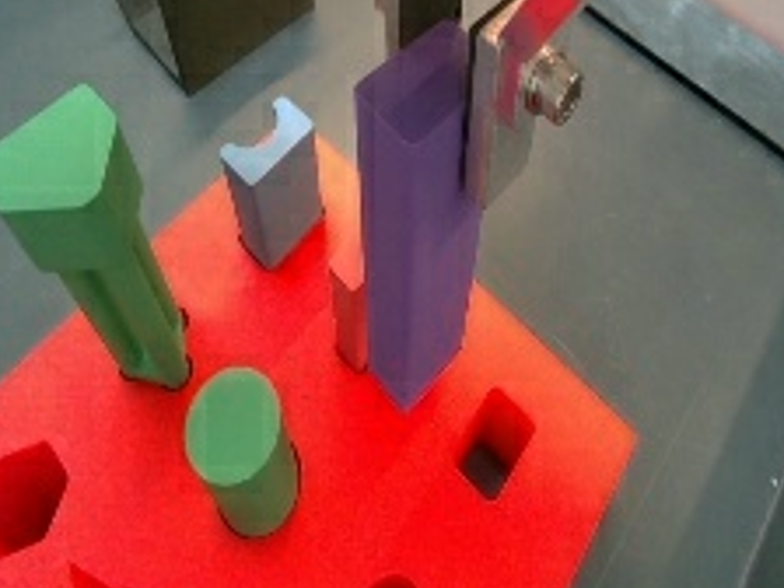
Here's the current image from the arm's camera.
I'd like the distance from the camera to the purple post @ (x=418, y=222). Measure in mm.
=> 141 mm.
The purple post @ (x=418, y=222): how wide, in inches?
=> 1.3 in.
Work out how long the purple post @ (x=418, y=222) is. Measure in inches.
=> 4.1 in.
